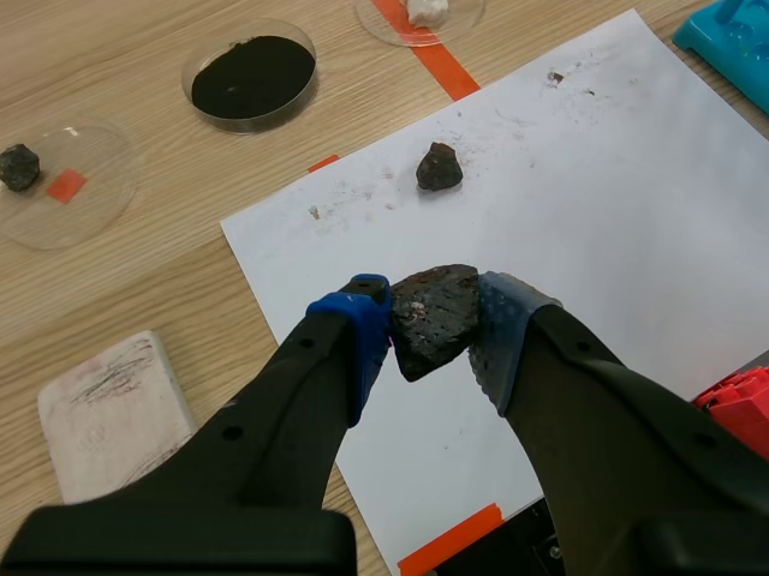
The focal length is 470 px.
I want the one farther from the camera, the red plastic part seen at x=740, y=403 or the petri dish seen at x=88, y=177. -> The petri dish
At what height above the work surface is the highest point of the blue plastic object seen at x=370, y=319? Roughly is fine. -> 123 millimetres
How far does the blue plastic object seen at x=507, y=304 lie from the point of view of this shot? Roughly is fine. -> 113 millimetres
